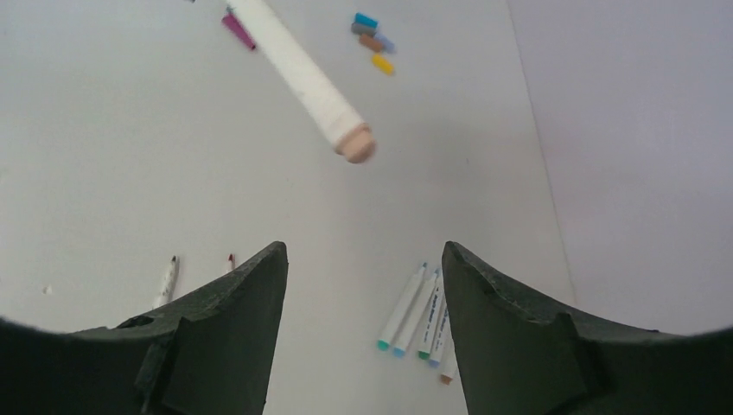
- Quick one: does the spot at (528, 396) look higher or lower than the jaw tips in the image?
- The spot at (528, 396) is lower in the image.
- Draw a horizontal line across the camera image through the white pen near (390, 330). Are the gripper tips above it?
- Yes.
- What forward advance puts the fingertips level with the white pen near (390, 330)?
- Still 66 mm.
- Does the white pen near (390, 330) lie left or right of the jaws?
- It's right for the white pen near (390, 330).
